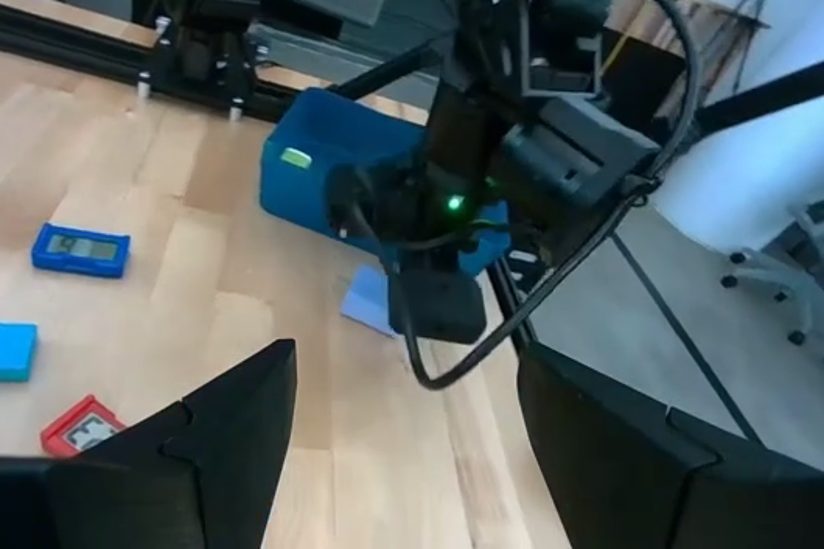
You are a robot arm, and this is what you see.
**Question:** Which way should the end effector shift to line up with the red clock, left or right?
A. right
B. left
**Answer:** B.

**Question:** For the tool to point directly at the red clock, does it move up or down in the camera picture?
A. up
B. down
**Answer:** B.

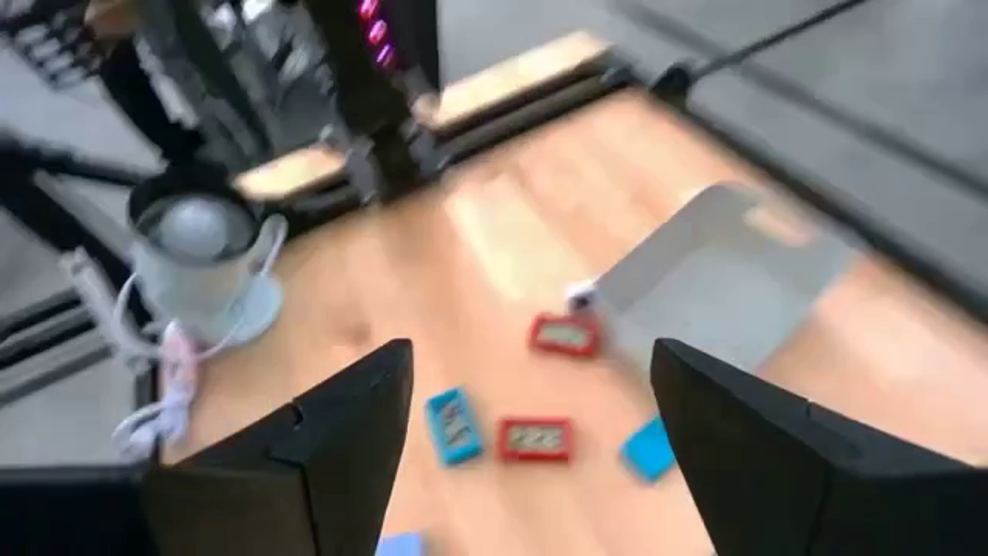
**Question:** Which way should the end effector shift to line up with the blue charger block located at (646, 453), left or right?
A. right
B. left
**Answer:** A.

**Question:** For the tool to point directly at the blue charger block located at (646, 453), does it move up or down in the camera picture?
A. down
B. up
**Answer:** A.

